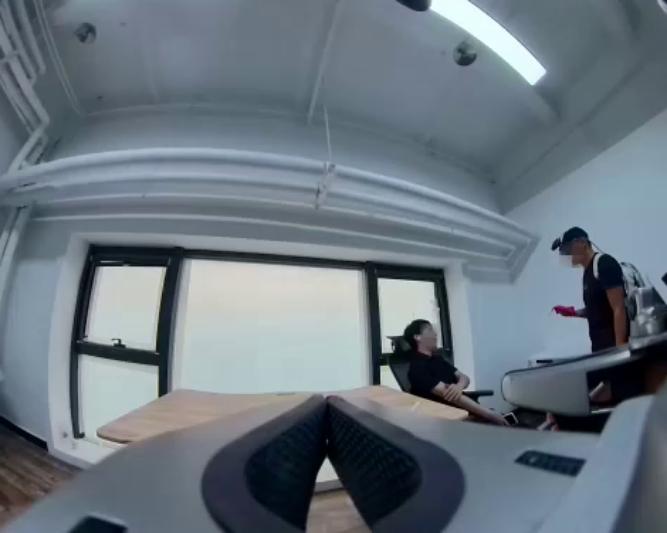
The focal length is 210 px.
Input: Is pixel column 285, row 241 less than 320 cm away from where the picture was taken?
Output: yes
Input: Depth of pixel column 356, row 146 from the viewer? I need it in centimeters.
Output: ~195.1 cm
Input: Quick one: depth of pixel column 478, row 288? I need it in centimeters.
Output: ~196.1 cm
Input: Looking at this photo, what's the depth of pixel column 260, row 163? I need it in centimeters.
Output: ~106.8 cm
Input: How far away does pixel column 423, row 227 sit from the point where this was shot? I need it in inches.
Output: ~72.5 in
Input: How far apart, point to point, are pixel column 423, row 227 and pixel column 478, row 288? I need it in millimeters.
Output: ~895 mm
